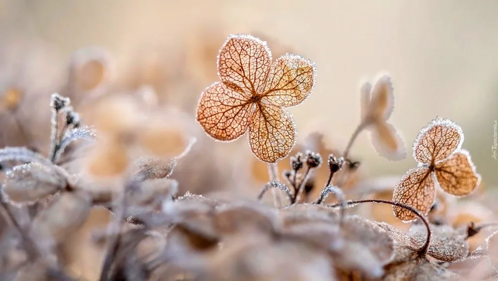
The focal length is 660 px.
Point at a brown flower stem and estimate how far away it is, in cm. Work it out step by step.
Location: (400, 205)
Opposite edges: (327, 205), (431, 233)
Size in pixels = √((431 - 327)² + (233 - 205)²) = 108 px
Actual size ≈ 2.2 cm
Depth = focal length × actual size / size in pixels = 660 × 2.2 / 108 = 13.4 cm
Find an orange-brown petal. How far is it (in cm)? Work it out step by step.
Location: (244, 63)
Opposite edges: (239, 34), (250, 95)
Size in pixels = √((250 - 239)² + (95 - 34)²) = 62 px
Actual size ≈ 1.3 cm
Depth = focal length × actual size / size in pixels = 660 × 1.3 / 62 = 13.8 cm
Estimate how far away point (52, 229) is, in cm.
12.2
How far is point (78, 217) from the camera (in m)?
0.124
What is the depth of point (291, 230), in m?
0.118
